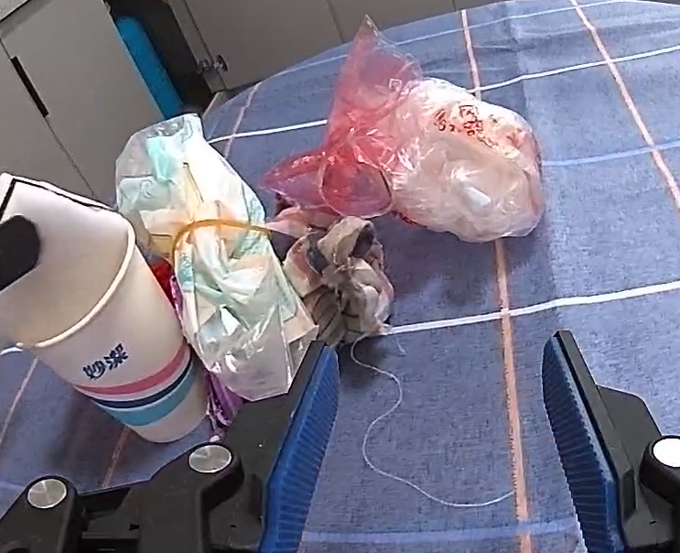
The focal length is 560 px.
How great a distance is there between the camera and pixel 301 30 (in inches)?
66.60

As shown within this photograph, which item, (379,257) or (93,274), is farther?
(379,257)

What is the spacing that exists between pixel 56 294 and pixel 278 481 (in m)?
0.15

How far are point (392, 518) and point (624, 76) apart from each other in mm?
280

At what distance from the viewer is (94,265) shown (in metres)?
0.20

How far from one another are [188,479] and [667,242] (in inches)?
8.38

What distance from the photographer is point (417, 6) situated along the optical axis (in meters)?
1.59

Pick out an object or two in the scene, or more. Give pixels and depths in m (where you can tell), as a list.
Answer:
- red-and-clear plastic bag [451,158]
- cloth ball [346,277]: 0.197 m
- white thread [367,458]

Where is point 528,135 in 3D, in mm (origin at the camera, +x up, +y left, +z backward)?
(60, -79, -225)

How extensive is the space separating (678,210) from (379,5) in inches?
62.93

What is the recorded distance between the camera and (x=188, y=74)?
72.12 inches

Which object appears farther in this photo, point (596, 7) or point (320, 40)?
point (320, 40)

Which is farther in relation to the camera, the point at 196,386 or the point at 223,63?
the point at 223,63

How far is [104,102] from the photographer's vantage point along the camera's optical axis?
4.107ft

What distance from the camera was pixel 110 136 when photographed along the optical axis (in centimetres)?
127.1

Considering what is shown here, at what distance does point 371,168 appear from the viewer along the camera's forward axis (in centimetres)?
20.9

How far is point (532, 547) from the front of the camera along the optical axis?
15.7cm

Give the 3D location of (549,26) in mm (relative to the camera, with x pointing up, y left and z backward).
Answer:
(182, -150, -363)
